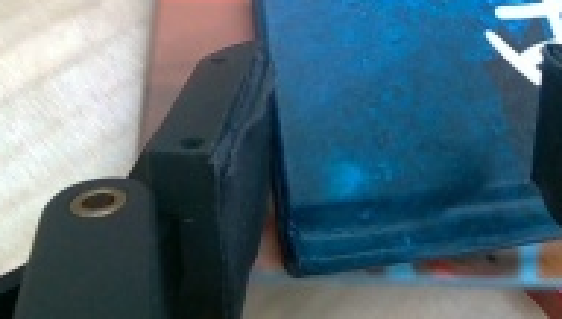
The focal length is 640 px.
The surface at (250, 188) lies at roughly 84 mm from the camera.
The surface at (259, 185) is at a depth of 88 mm.
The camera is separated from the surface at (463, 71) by 110 mm.
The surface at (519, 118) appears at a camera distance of 111 mm.
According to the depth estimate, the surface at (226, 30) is 106 mm from the camera.
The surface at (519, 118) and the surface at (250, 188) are 55 mm apart.
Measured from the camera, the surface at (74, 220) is 68 mm away.
